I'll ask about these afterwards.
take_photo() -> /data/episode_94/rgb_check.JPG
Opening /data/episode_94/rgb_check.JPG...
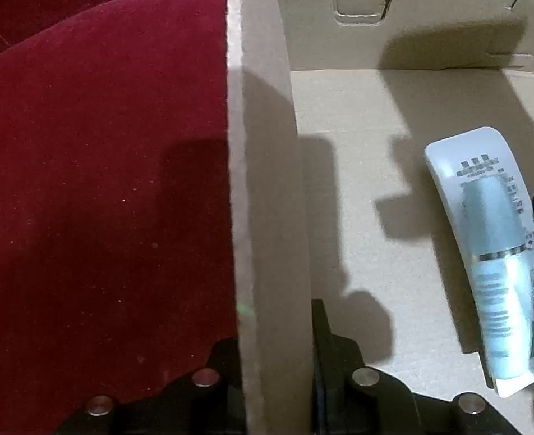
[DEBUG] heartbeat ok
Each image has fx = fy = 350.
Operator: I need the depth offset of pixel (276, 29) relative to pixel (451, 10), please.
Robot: Roughly -1.4 inches.
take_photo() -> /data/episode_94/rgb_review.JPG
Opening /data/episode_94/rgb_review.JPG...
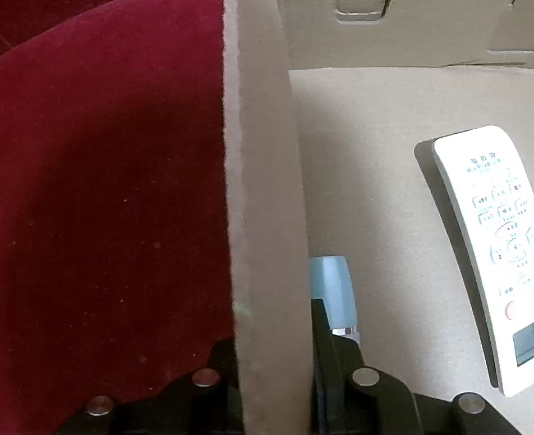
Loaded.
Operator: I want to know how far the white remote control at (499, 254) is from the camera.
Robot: Roughly 5.2 inches.
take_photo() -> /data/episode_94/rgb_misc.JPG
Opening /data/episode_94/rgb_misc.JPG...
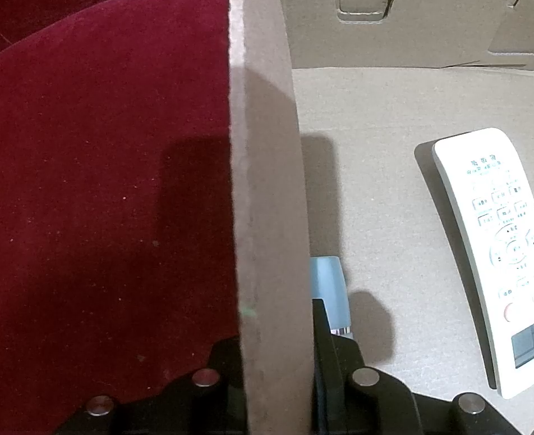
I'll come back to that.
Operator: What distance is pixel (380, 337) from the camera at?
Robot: About 5.9 inches.
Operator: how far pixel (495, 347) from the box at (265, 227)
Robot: About 5.4 inches.
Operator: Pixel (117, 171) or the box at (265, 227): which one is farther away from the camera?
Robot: That's pixel (117, 171).
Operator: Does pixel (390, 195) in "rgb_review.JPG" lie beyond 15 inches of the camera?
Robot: No
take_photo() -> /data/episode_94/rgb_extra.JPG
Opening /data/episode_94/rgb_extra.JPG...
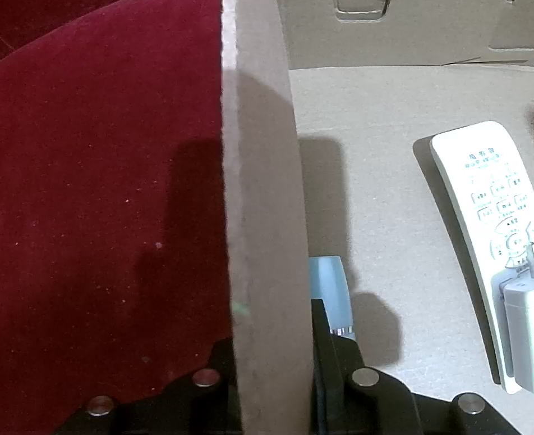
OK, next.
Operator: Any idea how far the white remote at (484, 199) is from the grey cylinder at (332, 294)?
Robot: I get 3.3 inches.
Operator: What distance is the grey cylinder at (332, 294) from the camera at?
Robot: Estimated at 5.4 inches.
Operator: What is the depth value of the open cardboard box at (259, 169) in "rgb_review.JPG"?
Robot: Estimated at 2.7 inches.
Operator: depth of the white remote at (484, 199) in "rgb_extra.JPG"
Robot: Its depth is about 5.4 inches.
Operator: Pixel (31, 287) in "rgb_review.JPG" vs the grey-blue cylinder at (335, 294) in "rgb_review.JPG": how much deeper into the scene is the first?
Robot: 1.6 inches, approximately.
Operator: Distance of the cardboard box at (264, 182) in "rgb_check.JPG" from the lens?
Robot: Looks like 2.7 inches.
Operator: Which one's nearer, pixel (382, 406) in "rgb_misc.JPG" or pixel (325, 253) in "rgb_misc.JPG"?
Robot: That's pixel (382, 406) in "rgb_misc.JPG".
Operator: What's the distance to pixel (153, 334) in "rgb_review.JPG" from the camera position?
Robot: Its depth is about 6.4 inches.
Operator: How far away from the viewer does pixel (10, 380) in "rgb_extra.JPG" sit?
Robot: 6.5 inches or so.
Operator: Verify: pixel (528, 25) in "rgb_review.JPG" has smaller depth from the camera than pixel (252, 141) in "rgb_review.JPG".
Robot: No
